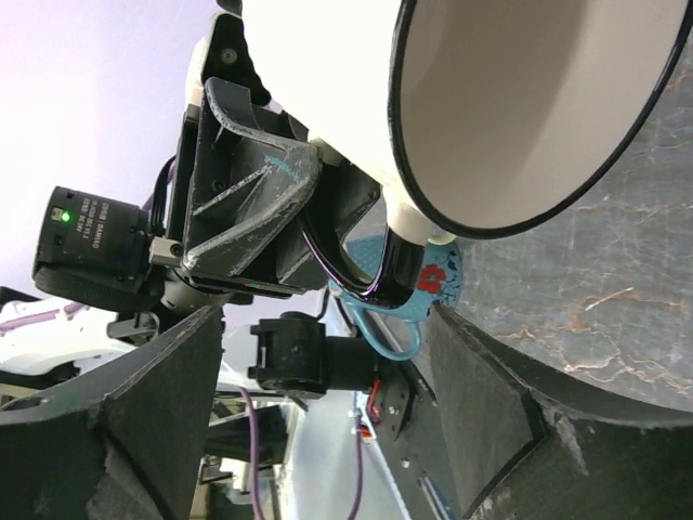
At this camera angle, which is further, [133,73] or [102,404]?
[133,73]

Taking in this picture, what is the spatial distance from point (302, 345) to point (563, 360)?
27.8 centimetres

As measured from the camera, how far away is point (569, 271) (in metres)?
0.299

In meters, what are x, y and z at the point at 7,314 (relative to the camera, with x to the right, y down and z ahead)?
(-0.314, 0.051, 0.418)

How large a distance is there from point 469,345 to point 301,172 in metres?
0.080

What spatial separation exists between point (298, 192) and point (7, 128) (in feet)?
2.271

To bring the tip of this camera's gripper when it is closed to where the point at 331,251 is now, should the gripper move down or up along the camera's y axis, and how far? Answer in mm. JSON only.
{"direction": "up", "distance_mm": 20}

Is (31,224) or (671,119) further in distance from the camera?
(31,224)

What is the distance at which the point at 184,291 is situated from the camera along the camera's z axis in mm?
282

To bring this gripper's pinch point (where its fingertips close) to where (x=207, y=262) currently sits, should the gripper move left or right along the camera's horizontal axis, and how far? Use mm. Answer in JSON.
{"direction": "left", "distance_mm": 49}

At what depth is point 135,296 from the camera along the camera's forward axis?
0.289 m

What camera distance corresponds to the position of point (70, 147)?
66.7 centimetres

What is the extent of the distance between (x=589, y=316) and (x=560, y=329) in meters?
0.025

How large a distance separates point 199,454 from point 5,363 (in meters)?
0.407

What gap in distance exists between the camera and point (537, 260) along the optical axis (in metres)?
0.328

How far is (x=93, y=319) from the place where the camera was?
36.1 centimetres

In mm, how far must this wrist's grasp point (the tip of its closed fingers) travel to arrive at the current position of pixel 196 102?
144

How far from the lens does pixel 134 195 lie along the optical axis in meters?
0.713

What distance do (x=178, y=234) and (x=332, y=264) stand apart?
0.091m

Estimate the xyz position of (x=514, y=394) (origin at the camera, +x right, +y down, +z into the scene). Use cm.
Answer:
(2.8, 2.3, 8.0)

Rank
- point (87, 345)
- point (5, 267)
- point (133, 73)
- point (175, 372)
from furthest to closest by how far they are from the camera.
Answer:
point (5, 267) > point (133, 73) > point (87, 345) > point (175, 372)

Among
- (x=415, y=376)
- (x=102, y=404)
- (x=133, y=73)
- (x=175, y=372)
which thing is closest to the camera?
(x=102, y=404)

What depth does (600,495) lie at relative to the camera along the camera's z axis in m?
0.059

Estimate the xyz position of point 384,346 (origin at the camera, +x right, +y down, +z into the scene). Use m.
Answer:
(0.045, 0.101, 0.552)

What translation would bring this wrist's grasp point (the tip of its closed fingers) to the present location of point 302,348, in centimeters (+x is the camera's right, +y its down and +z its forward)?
(-4.0, 7.8, 35.2)

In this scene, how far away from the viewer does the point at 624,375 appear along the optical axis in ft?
0.830

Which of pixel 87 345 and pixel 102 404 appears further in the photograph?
pixel 87 345
